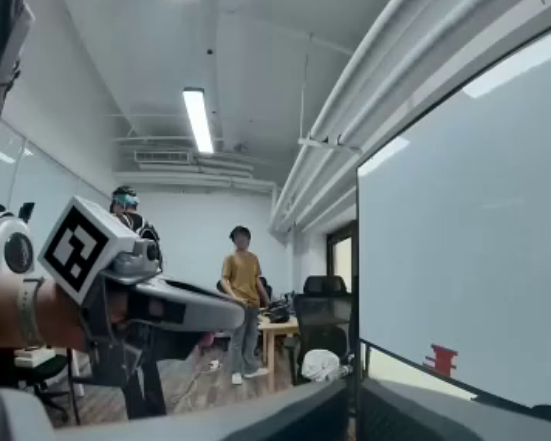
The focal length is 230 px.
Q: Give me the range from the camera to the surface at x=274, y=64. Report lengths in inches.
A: 91.0 in
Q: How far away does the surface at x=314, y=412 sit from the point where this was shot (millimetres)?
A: 70 mm
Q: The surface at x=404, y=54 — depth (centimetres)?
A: 89.5 cm
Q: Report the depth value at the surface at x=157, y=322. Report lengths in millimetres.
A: 211 mm
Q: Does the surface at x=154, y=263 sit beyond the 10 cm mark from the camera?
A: yes
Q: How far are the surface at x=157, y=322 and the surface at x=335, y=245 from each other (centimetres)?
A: 317.1 cm
